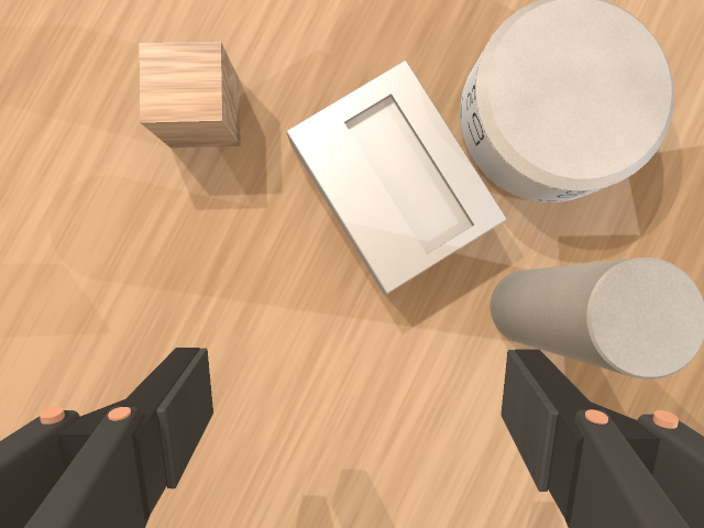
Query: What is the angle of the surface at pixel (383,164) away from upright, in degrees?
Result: 90
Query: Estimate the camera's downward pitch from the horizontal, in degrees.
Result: 87
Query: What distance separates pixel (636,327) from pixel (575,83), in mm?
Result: 111
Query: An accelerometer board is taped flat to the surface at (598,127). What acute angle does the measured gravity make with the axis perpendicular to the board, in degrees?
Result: 0
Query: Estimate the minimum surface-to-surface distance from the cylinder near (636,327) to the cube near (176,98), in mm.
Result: 140
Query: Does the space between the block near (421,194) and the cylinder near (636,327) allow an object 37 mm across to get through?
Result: no
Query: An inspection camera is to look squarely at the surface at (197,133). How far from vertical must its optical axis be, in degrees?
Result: 90
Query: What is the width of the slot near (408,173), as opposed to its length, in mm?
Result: 25
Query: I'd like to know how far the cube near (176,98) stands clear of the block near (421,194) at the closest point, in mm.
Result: 24
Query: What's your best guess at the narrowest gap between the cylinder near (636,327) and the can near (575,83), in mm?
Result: 32
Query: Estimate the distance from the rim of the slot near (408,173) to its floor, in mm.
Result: 3
